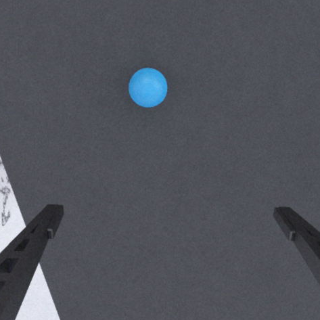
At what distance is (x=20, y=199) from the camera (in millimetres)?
423

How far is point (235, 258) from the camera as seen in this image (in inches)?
18.03

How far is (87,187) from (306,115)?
262mm

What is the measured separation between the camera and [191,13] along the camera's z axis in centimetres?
34.9

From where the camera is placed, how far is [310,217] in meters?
0.44

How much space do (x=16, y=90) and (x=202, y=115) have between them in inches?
8.06

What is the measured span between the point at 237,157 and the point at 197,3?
17.1cm

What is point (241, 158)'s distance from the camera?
0.41m

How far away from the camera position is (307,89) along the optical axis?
378 millimetres

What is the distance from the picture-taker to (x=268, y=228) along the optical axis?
1.448ft

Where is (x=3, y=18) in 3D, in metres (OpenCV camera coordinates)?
(-0.158, -0.142, 0.348)

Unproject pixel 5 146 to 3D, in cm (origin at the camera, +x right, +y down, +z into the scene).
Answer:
(-17.8, -1.5, 39.8)

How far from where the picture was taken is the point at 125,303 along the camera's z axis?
0.48 m

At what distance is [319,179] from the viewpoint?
0.42 metres

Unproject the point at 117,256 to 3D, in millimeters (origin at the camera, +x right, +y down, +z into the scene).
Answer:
(-56, 125, 455)
